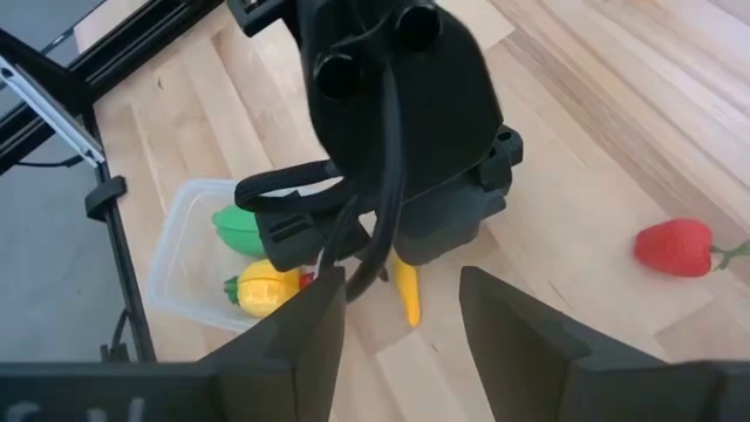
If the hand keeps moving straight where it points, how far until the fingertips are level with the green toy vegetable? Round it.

0.21 m.

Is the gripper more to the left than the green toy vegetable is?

No.

